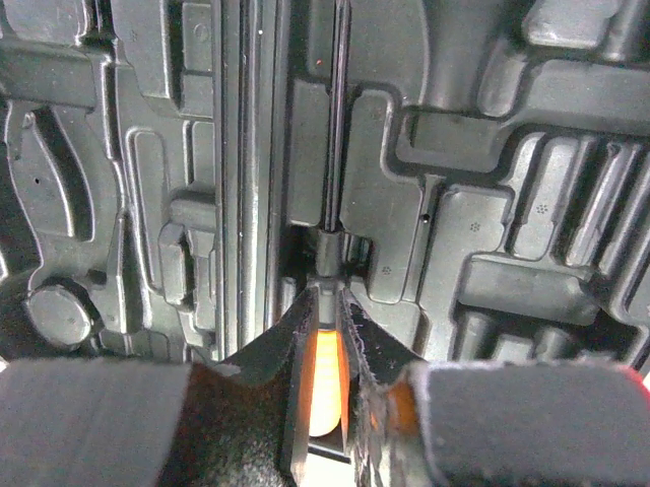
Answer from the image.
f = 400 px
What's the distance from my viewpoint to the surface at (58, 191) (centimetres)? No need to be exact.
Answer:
It's roughly 17 cm from the lens.
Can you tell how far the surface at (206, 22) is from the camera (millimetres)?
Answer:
Maybe 133 mm.
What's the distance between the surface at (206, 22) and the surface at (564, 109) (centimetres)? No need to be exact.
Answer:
About 12 cm, straight-line.
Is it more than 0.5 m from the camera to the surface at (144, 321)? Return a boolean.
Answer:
false
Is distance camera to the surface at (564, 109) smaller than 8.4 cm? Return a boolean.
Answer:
false
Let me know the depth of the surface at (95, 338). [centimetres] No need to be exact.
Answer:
21 cm.
